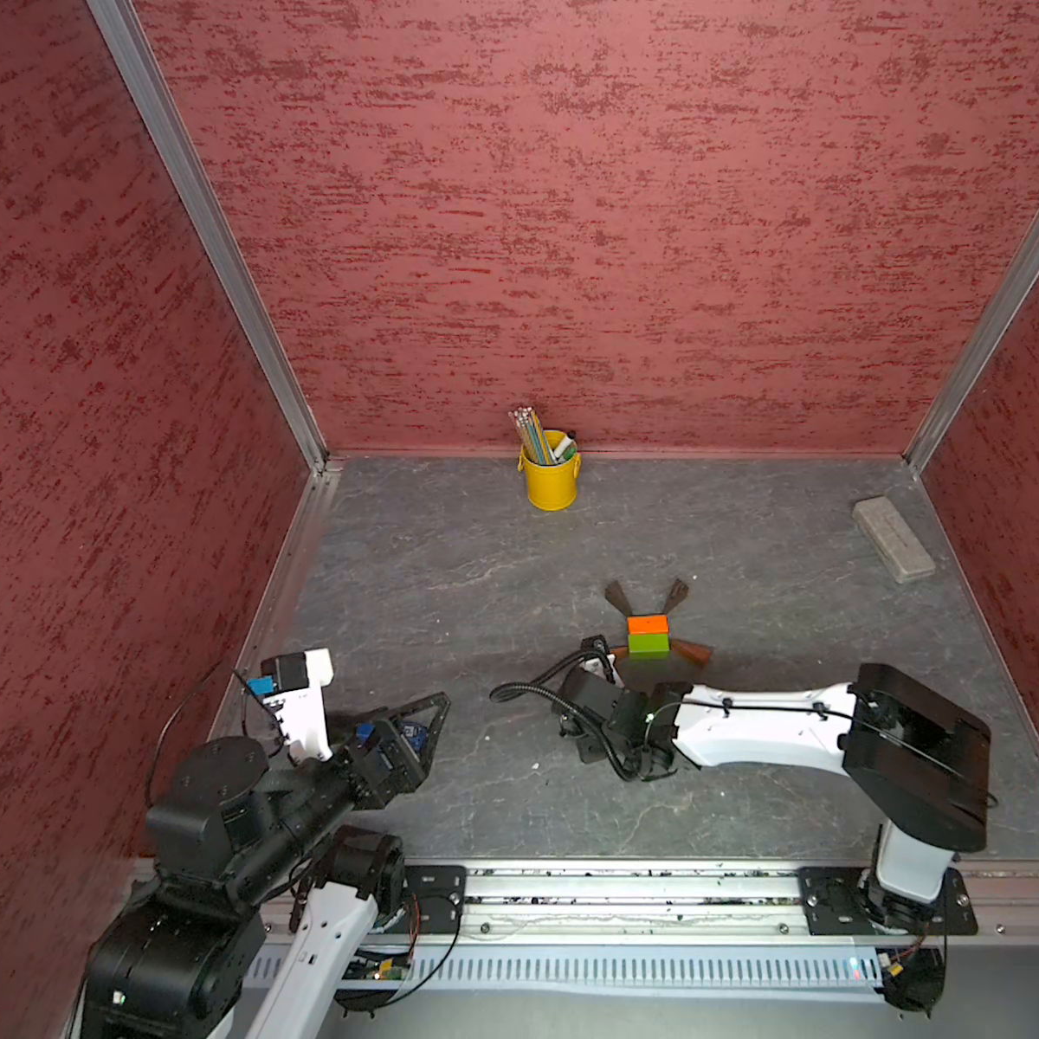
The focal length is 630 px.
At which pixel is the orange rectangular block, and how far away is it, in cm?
(637, 624), 97.2 cm
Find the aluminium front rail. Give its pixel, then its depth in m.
(504, 902), 0.765 m
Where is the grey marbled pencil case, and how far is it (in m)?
(886, 530), 1.086 m
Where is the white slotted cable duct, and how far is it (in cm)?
(848, 965), 72.0 cm
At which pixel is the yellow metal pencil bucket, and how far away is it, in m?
(551, 487), 1.119 m
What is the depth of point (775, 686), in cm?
94.0
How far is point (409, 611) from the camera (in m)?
1.014
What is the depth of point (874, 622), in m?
1.010
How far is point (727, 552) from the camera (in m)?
1.097
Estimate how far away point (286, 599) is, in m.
1.060
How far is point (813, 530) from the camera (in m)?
1.131
